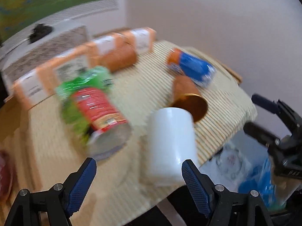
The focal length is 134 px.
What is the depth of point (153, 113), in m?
0.197
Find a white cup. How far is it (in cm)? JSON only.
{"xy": [171, 142], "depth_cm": 16.5}
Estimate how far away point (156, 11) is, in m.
1.001
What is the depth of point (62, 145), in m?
0.232
